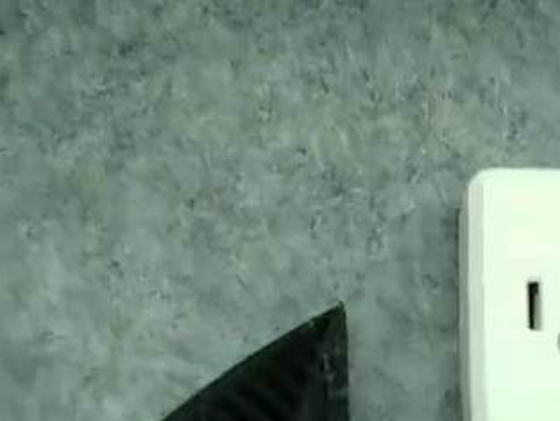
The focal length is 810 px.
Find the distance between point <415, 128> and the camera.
13 centimeters
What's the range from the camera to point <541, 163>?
13 centimeters
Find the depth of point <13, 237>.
14 centimeters
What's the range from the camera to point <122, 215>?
14 centimeters
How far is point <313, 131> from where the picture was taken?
13 centimeters
